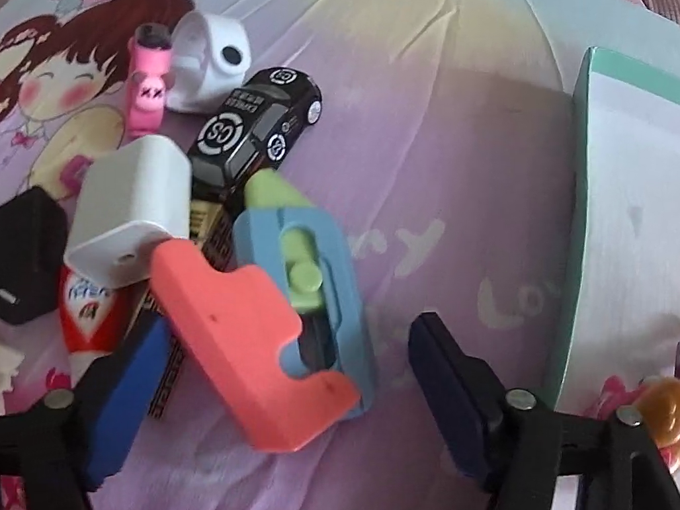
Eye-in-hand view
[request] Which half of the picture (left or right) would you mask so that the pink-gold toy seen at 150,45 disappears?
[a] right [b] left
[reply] [b]
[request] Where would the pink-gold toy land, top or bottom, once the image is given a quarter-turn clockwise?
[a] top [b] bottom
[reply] [a]
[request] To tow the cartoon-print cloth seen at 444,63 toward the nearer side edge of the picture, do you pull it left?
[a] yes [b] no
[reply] [b]
